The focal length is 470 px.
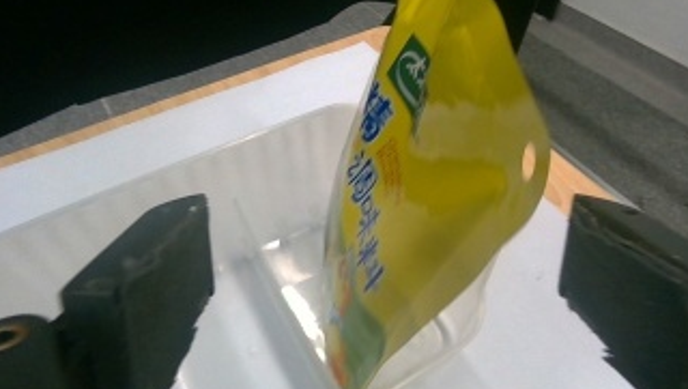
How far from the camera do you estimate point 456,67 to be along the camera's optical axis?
0.126 metres

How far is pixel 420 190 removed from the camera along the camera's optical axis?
14.4cm

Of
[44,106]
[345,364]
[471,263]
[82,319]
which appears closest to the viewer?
[82,319]

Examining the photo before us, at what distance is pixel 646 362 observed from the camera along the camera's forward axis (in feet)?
0.238

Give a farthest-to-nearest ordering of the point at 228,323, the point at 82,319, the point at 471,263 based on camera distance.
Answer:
the point at 228,323 → the point at 471,263 → the point at 82,319

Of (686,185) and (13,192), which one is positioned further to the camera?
(686,185)

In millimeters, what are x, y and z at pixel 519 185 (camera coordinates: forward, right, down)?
(97, 36, -2)

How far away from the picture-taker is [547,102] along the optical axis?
1452 millimetres

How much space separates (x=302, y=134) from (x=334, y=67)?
8.05 inches

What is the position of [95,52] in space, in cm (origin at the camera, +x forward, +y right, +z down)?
(112.7, -59.9, -34.3)

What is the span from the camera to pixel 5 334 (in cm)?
6.1

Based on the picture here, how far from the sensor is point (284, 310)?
284mm

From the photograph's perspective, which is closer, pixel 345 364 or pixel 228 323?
pixel 345 364

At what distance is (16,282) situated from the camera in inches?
9.27

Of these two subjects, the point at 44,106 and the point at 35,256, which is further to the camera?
the point at 44,106

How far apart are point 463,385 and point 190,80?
1.348 meters

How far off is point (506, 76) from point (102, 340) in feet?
0.303

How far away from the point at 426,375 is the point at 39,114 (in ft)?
4.070

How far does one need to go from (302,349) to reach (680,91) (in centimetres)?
167.0

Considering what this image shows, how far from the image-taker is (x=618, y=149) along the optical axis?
4.332 feet

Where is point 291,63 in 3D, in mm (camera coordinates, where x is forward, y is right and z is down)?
(488, -55, -137)

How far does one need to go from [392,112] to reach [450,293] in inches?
3.08

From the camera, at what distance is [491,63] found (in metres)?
0.109
